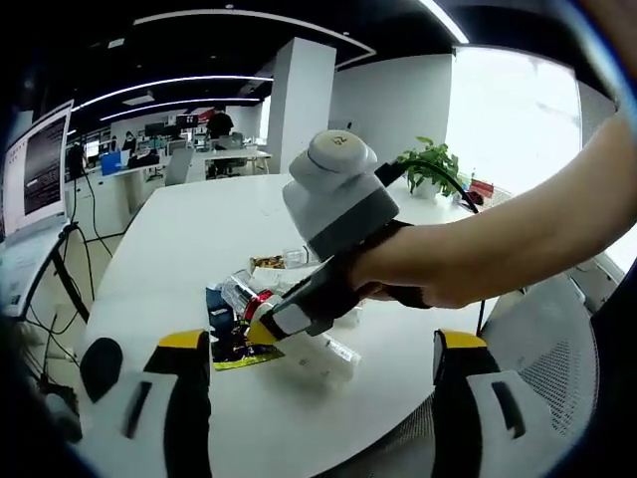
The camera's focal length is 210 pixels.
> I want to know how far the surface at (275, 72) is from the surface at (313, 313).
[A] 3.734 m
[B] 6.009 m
[A] 3.734 m
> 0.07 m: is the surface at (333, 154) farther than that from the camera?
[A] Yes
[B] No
[A] Yes
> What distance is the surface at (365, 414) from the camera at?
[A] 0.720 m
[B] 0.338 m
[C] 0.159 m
[C] 0.159 m
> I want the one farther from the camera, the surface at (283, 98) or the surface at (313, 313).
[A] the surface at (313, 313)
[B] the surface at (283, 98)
[B] the surface at (283, 98)
